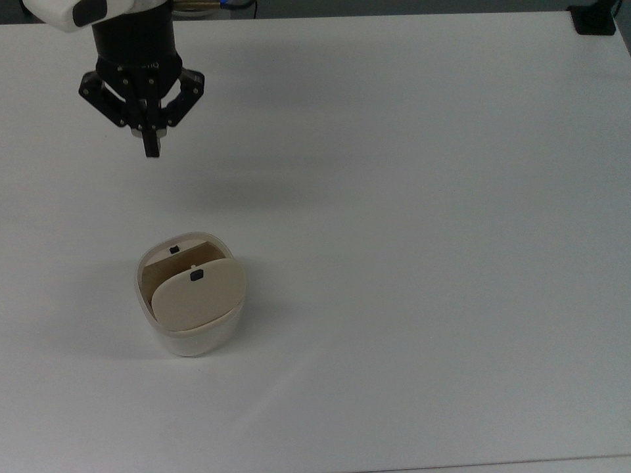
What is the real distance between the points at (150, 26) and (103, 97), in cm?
11.1
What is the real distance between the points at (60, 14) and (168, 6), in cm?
11.9
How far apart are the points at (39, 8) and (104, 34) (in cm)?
6.6
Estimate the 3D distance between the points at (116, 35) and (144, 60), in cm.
3.3
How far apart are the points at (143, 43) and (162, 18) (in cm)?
2.8
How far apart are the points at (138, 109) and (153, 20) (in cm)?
10.6
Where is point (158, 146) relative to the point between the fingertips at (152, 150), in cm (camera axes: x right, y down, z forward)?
0.8, -0.2, -1.4
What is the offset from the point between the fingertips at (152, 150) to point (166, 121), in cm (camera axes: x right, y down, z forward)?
2.1, -2.4, -4.5
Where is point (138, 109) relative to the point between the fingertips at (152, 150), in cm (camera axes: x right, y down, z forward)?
-0.6, -3.3, -6.1
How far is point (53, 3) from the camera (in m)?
0.460
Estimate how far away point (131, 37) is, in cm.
51.8
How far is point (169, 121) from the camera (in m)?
0.614
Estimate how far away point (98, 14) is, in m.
0.478
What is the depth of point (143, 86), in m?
0.584
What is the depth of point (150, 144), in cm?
65.1
